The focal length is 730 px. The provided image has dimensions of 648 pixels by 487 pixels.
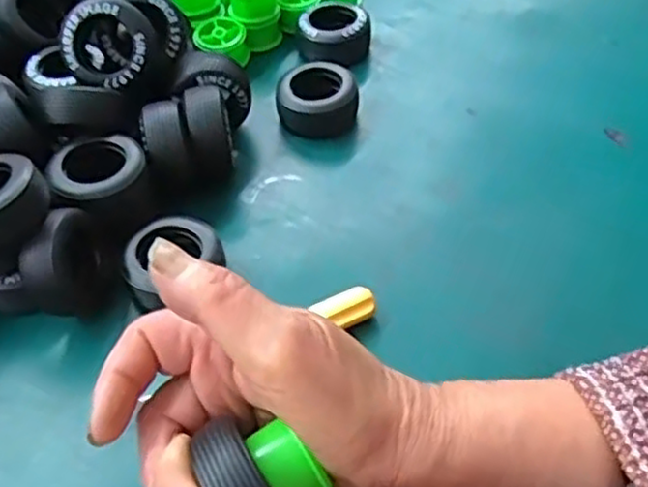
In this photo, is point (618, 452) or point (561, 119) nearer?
point (618, 452)

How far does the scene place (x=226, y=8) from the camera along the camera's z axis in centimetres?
50.1

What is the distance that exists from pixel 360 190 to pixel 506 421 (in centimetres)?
19.4

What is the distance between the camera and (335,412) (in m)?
0.223

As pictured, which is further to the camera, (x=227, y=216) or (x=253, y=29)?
(x=253, y=29)

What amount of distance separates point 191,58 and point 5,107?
0.106m

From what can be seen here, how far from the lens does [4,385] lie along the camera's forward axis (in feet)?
1.098

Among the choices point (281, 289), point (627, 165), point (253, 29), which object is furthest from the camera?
point (253, 29)

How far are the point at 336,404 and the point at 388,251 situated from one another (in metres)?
0.166

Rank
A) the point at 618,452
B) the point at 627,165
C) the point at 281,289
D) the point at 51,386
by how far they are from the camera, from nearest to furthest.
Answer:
1. the point at 618,452
2. the point at 51,386
3. the point at 281,289
4. the point at 627,165

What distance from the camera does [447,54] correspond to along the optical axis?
1.594 feet

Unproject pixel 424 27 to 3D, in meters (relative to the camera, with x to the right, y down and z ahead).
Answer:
(0.069, -0.148, 0.508)

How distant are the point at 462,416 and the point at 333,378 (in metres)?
0.048

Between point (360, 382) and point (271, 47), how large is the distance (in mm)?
332

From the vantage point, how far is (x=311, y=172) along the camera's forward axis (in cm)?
42.1

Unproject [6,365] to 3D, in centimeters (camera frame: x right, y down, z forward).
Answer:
(-14.8, 5.7, 34.1)

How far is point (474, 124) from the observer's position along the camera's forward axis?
1.457ft

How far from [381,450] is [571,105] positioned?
12.00 inches

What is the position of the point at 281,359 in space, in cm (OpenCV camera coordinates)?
(-1.3, 3.5, 22.0)

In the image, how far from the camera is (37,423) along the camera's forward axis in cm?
32.1

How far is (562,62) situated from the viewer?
1.584 ft

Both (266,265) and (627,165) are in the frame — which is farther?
(627,165)

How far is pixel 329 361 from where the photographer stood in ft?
0.742
